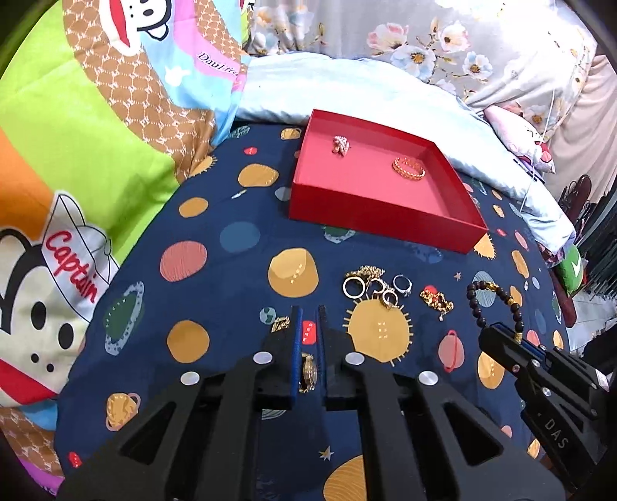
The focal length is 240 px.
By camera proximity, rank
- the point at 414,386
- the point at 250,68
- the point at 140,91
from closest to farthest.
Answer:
the point at 414,386
the point at 140,91
the point at 250,68

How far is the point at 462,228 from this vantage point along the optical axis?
9.15 inches

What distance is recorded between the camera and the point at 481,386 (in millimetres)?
163

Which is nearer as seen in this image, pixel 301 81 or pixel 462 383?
pixel 462 383

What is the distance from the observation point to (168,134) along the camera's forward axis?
260mm

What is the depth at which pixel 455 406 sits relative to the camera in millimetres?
51

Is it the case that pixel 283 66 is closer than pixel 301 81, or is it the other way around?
pixel 301 81

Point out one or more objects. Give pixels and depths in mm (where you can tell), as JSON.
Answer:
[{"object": "red tray", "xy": [369, 214], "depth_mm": 235}, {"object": "gold bangle", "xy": [408, 167]}, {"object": "navy planet-print sheet", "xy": [216, 292], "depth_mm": 189}, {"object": "dark bead bracelet", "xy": [498, 304]}, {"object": "cartoon monkey quilt", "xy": [76, 162]}, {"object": "gold chain", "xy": [436, 302]}]

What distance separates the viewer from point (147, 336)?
151mm

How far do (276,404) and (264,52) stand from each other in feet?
4.173

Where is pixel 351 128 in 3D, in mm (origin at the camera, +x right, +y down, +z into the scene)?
(76, -219, 382)

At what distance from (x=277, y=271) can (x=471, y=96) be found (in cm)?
133.9

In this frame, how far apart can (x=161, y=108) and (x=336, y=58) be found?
98.3cm

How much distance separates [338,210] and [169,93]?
351 millimetres

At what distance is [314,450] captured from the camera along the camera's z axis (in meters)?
0.123

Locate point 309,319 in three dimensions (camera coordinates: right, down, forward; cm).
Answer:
(0.1, 5.7, 19.0)

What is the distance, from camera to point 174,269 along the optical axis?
0.195 meters

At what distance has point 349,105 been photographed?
1.454 feet
